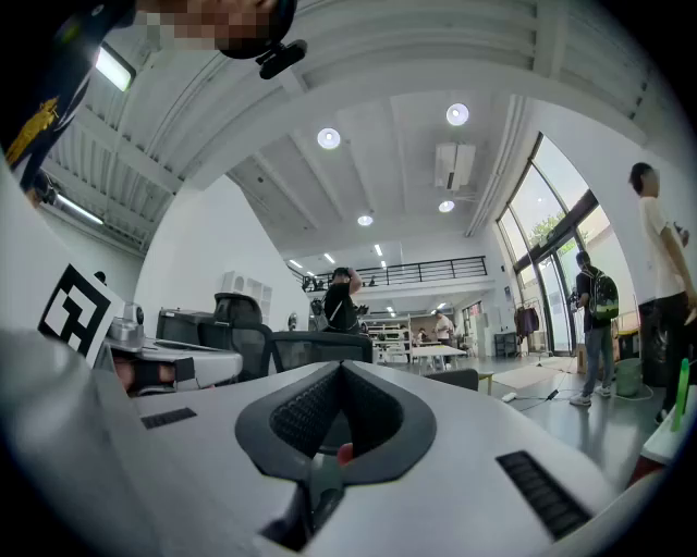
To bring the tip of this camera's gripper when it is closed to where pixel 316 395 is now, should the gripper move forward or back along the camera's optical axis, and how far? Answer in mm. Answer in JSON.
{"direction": "back", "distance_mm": 28}

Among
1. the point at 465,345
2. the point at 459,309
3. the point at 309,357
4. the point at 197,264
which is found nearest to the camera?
the point at 309,357

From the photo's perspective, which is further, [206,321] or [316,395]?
[206,321]

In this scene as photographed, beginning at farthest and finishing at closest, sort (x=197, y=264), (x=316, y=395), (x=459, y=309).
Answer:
(x=459, y=309) > (x=197, y=264) > (x=316, y=395)

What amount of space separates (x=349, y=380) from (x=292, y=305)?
12.488ft

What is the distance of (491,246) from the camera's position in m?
3.896

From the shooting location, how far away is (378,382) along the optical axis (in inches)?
3.07

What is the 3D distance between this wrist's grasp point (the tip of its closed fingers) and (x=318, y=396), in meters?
0.031

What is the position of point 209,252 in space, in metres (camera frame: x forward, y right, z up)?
(1.928, -1.958, 0.367)

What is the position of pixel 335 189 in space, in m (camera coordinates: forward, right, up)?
(4.431, -0.322, 2.586)

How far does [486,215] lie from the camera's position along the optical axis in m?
3.809

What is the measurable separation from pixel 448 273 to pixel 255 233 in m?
5.207

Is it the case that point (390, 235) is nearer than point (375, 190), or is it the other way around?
point (375, 190)

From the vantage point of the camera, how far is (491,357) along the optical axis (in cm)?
323.6

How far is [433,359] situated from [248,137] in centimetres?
343.1

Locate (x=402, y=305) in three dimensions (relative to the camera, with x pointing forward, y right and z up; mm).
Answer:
(5233, 1827, -881)

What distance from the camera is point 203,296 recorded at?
69.73 inches

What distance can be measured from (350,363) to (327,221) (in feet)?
19.290

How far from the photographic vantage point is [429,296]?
4.842m

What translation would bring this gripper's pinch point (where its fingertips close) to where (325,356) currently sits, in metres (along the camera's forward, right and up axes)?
(0.501, -0.079, -0.253)

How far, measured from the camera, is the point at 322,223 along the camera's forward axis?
5677mm

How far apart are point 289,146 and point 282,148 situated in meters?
0.185

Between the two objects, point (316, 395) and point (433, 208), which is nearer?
point (316, 395)

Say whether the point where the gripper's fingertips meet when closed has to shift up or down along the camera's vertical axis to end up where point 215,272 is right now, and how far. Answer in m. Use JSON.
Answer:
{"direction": "up", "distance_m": 0.141}

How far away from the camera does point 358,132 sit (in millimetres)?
2949

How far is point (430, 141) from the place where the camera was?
2886 mm

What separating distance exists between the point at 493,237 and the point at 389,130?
158.79 inches
